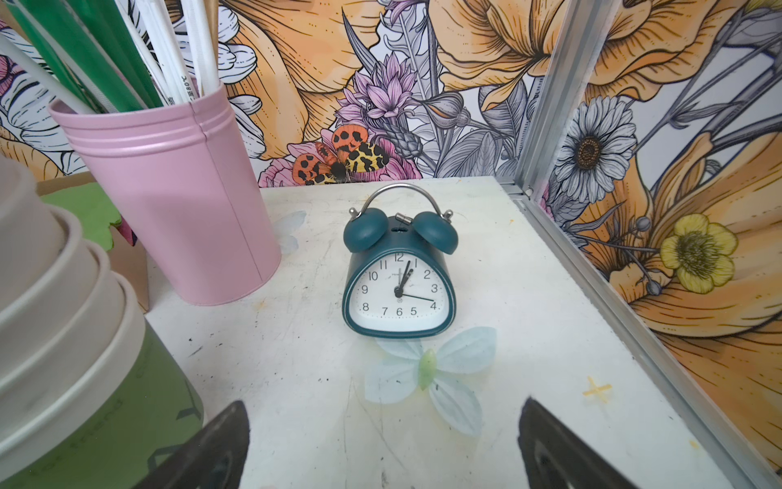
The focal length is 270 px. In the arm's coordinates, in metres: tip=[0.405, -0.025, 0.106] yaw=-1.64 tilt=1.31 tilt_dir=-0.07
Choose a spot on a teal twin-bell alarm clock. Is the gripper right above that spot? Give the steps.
Teal twin-bell alarm clock: at (399, 287)
Spot straight below the gripper: (384, 486)
Offset right in the picture ≈ 0.014 m
Offset up in the picture ≈ 0.101 m
Picture right, in the arm's axes = (cos(yaw), sin(yaw)) = (cos(-1.64), sin(-1.64)) = (-0.069, -0.998)
Picture up, in the arm's axes = (-sin(yaw), cos(yaw)) = (0.998, -0.069)
Move = offset right · picture right + offset up · picture up = 0.014 · (-0.069, -0.998) + 0.101 · (0.998, -0.069) = (0.100, -0.021) m
Goal = tip + move = (0.405, -0.025) + (0.100, -0.021) = (0.505, -0.046) m
Length of the move = √(0.100² + (-0.021)²) = 0.102 m
Lined up (within 0.02 m)? 0.102 ≥ 0.02, so no
